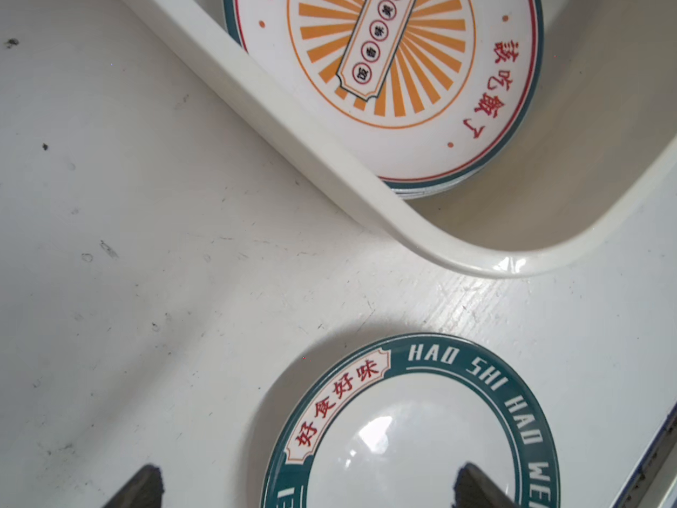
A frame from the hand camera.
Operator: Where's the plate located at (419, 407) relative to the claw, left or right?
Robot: right
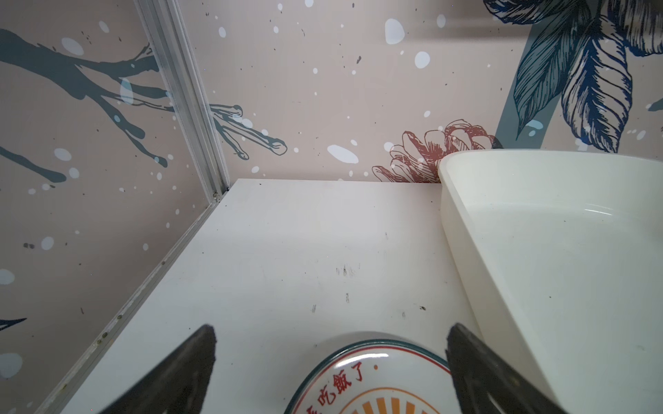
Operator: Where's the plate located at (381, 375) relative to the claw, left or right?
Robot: right
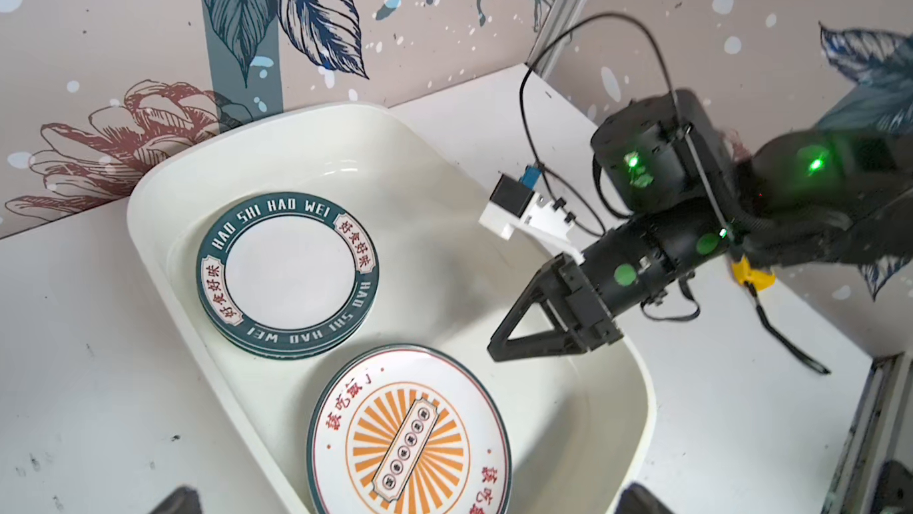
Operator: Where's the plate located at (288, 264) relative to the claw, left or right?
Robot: left
